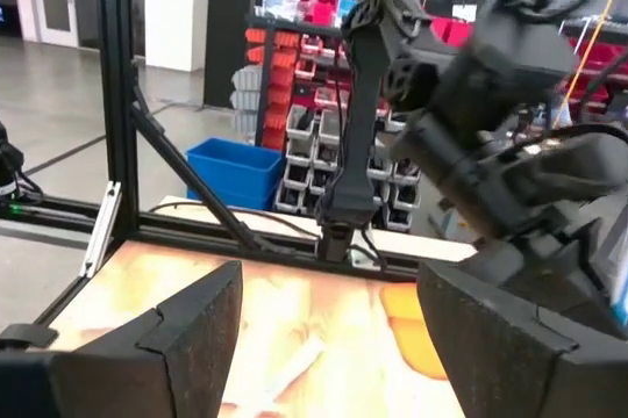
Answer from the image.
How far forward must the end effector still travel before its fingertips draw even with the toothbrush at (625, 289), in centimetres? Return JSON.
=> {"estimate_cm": 11.9}
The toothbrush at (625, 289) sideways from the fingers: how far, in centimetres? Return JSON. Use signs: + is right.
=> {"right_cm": 21.2}
